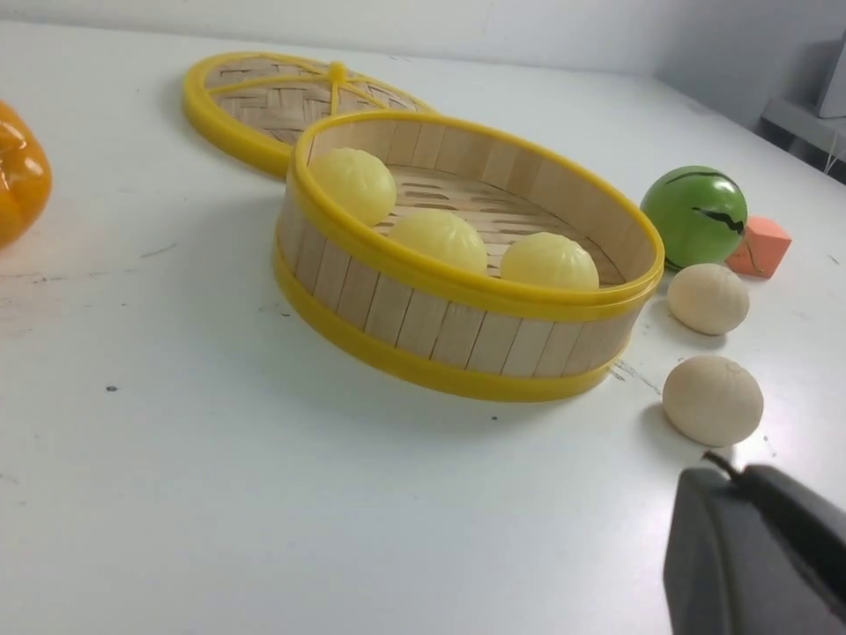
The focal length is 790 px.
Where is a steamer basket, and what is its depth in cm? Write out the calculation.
Location: (478, 336)
Edges: (284, 199), (637, 317)
Span in pixels = sqrt((637 - 284)^2 + (317 - 199)^2) = 372 px
Actual span: about 19.9 cm
Distance from the camera = focal length * actual span / span in pixels = 790 * 19.9 / 372 = 42.3 cm
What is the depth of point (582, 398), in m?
0.430
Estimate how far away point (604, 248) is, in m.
0.519
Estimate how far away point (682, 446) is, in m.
0.421
